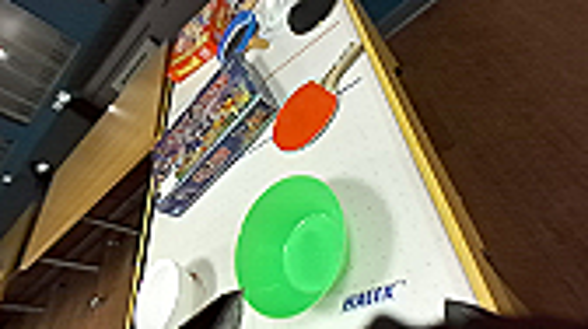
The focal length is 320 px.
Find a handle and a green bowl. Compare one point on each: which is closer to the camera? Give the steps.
Handle: pixel (355, 50), depth ≈ 59.6 cm
Green bowl: pixel (292, 253), depth ≈ 51.2 cm
Compare the depths: 51.2 < 59.6
Closer: green bowl
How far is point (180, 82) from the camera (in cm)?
123.8
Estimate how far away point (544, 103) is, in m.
1.074
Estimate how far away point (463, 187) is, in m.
1.137
